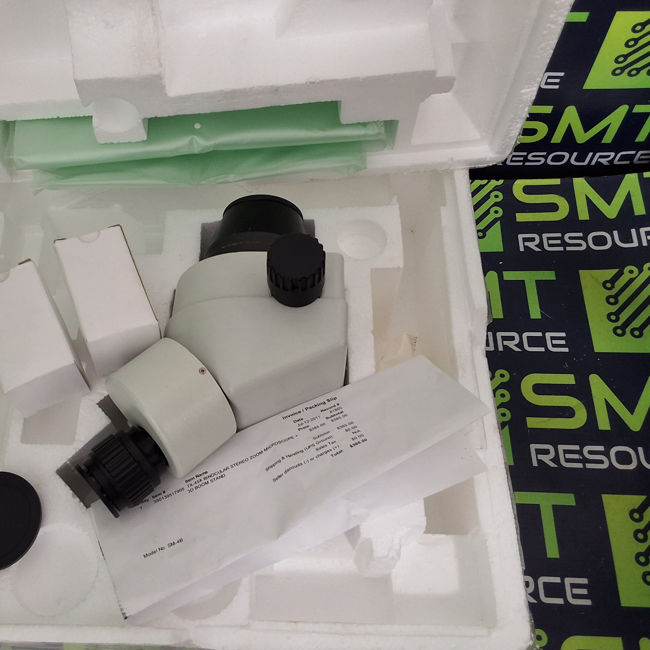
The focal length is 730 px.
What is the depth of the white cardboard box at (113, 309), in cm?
44.3
